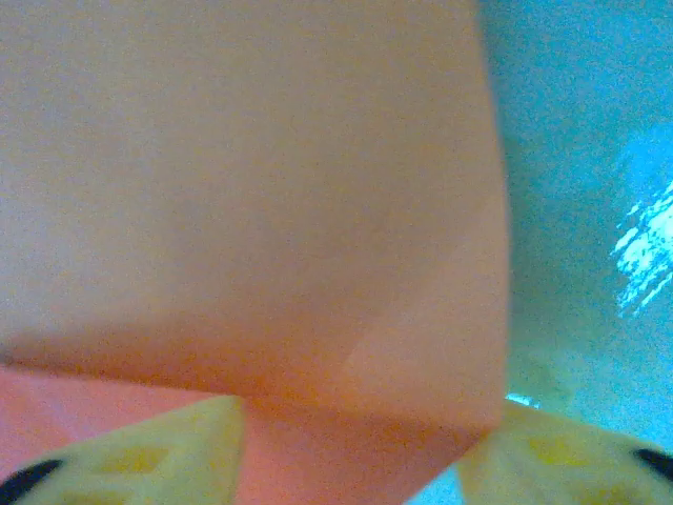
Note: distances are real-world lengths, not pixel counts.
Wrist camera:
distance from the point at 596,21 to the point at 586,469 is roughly 71 millimeters
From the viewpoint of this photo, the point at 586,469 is 61 millimeters away.
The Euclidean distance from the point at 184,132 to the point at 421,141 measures 52 millimeters.
